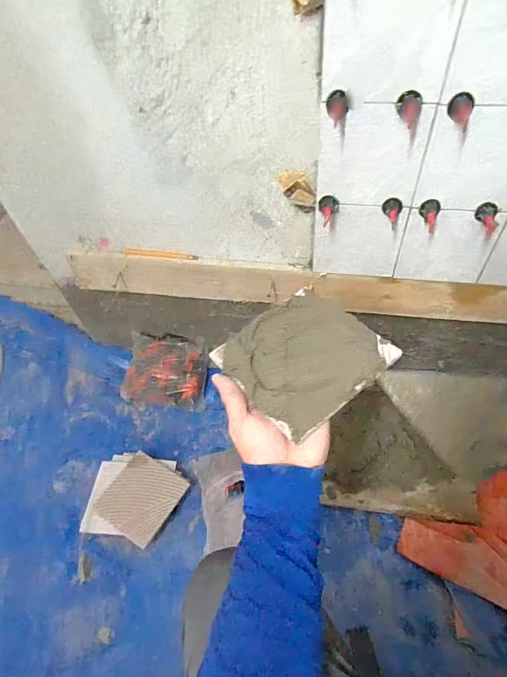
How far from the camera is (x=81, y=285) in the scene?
0.95 meters

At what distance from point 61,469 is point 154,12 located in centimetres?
93.1

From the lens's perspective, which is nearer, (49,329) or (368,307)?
(368,307)

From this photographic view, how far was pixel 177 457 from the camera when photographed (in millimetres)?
975

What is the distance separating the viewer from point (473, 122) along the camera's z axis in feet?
1.66

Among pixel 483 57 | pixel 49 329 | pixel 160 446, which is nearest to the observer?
pixel 483 57

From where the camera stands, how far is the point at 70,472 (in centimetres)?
97.3

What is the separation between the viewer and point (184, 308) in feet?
3.28

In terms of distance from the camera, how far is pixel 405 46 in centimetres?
45.7

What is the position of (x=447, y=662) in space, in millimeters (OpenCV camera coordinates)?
(348, 578, 673)

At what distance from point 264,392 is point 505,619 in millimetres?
734

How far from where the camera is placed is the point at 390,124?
52.3 centimetres

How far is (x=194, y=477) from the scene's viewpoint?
36.64 inches

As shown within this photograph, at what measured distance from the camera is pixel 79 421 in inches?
41.25

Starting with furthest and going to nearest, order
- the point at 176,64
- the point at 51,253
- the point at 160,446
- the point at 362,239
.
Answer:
the point at 160,446, the point at 51,253, the point at 362,239, the point at 176,64

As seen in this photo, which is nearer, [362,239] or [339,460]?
[362,239]

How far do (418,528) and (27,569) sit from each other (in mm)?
831

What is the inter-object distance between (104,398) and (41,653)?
0.53 metres

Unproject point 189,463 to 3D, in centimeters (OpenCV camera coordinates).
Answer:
(-15.2, 30.4, 95.5)

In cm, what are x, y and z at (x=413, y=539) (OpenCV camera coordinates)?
(33.9, 42.2, 80.2)

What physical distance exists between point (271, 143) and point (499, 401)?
1.569ft

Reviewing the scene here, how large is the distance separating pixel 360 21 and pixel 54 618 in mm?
1104
